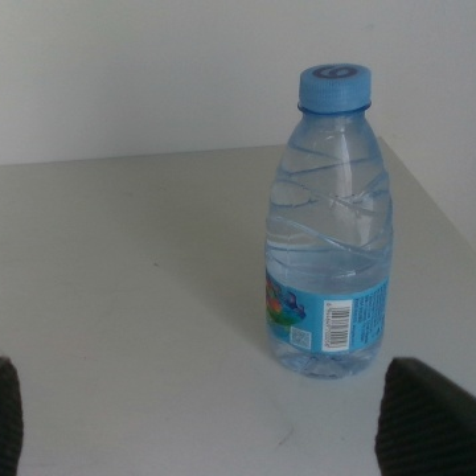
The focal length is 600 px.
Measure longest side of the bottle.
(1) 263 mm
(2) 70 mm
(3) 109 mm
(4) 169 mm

4

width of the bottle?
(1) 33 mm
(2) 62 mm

2

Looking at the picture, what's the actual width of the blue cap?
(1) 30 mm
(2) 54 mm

1

